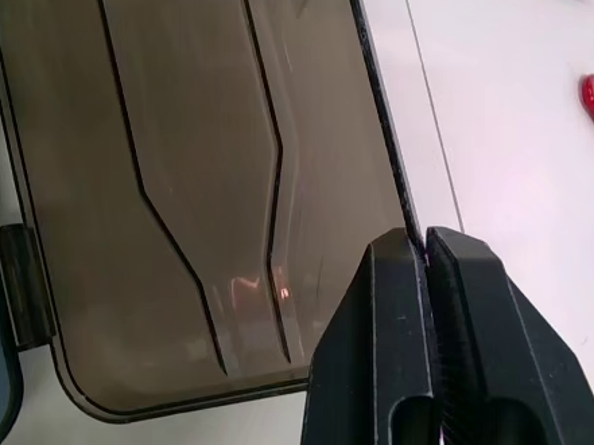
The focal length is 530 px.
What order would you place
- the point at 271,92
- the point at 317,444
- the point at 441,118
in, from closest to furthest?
1. the point at 317,444
2. the point at 271,92
3. the point at 441,118

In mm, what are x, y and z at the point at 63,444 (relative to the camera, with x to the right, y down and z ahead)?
(-57, 55, 137)

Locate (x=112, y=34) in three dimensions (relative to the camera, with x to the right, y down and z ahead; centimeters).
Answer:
(-4.5, -4.6, 13.2)

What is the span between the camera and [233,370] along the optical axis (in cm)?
13.3

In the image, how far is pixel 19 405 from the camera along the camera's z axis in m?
0.129

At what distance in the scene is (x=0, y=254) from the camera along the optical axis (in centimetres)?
13.5

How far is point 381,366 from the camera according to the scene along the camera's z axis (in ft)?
0.203

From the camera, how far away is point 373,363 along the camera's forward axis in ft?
0.204

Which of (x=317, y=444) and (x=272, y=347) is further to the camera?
(x=272, y=347)

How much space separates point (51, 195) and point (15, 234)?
0.49 inches

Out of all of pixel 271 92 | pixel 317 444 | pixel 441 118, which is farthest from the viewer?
pixel 441 118

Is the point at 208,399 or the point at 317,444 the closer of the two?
the point at 317,444

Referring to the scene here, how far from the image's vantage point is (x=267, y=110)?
0.403 feet

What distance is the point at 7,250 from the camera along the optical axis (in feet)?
0.439

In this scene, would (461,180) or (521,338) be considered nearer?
(521,338)

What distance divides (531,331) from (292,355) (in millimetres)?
74

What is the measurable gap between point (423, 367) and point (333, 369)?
0.011m

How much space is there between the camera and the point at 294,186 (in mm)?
121

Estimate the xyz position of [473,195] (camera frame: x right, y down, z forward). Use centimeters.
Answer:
(9.8, -1.5, 28.9)

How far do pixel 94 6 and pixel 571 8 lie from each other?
46.6 cm

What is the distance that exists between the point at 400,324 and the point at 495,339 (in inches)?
0.46

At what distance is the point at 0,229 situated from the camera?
0.449 feet
